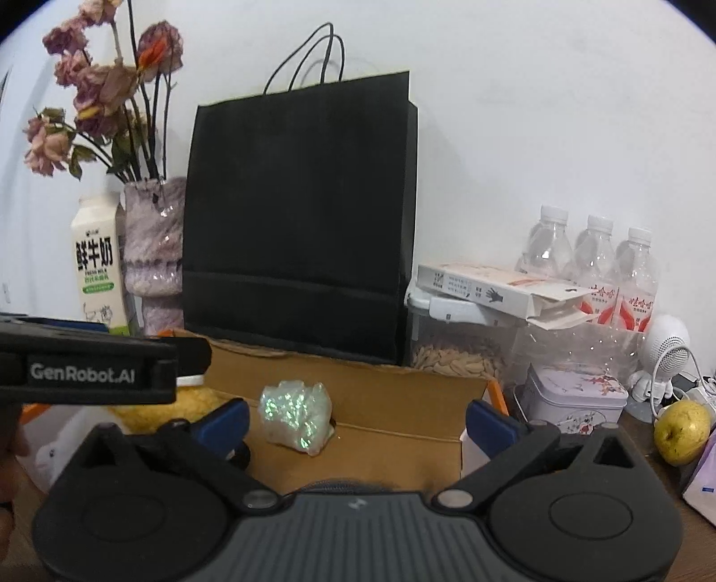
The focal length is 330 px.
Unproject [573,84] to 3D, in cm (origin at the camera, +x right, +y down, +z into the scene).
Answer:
(26.3, -29.3, 26.4)

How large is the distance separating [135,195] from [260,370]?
0.871ft

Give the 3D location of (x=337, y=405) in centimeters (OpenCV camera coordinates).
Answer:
(-2.0, 7.6, 29.5)

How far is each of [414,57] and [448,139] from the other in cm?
12.1

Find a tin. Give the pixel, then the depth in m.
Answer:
(577,399), 0.249 m

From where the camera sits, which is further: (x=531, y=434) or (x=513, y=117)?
(x=513, y=117)

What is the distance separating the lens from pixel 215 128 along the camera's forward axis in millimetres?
291

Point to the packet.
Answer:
(298, 414)

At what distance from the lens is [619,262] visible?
1.003 feet

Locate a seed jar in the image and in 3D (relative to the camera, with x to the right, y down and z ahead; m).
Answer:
(457,354), at (0.091, 0.030, 0.301)

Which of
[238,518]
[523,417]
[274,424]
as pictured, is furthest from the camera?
[523,417]

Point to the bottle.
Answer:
[179, 399]

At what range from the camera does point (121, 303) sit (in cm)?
36.3

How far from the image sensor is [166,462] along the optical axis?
0.072 metres

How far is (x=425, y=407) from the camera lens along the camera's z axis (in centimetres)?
27.6

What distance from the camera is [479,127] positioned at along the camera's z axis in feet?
1.050

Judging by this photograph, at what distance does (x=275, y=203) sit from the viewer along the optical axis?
29.7 centimetres

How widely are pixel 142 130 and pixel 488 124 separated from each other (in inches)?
17.19

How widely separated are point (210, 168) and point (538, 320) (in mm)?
349

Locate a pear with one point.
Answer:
(683, 432)

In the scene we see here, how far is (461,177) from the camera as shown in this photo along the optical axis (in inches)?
13.60

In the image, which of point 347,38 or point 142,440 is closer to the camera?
point 142,440
